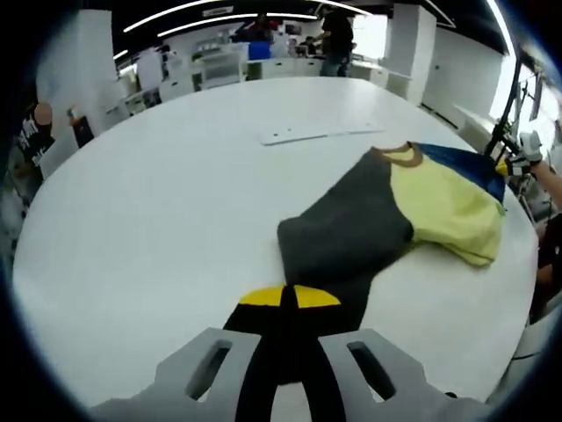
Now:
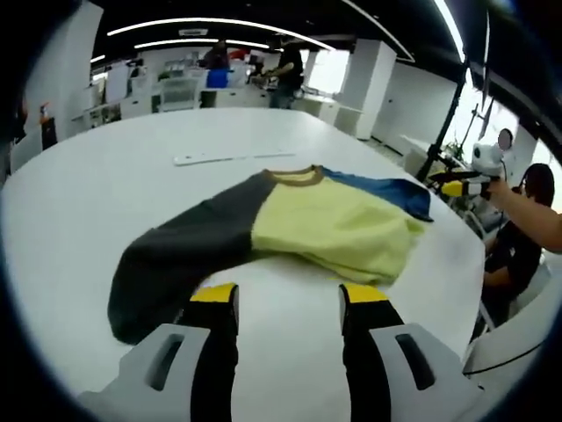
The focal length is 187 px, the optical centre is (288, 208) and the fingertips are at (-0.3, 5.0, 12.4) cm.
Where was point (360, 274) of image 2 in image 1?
[477, 259]
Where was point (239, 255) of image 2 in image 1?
[401, 247]
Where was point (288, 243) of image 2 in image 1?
[435, 234]
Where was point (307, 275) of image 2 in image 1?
[446, 263]
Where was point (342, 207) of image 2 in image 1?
[448, 190]
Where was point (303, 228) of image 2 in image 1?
[431, 215]
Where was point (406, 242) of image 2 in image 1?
[499, 226]
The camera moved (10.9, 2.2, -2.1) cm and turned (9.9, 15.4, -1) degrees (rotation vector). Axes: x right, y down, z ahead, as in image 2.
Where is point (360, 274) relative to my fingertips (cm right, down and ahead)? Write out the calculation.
Match in image 1: (477, 259)
Lens distortion: too large to triangulate
Estimated depth: about 20.0 cm
Right of the camera: about 8.6 cm
Down from the camera: about 7.8 cm
From the fingertips = (right, down, depth) - fingertips = (8.6, 7.8, 20.0) - (-0.3, 5.0, 12.4) = (8.9, 2.8, 7.6) cm
Would the fingertips close on that exact spot? no
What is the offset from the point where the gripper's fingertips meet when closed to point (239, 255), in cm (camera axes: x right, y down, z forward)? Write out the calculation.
Match in image 1: (401, 247)
Lens distortion: too large to triangulate
Estimated depth: about 20.0 cm
Right of the camera: about -5.5 cm
Down from the camera: about 5.3 cm
From the fingertips = (right, down, depth) - fingertips = (-5.5, 5.3, 20.0) - (-0.3, 5.0, 12.4) = (-5.2, 0.3, 7.6) cm
Would the fingertips close on that exact spot? no
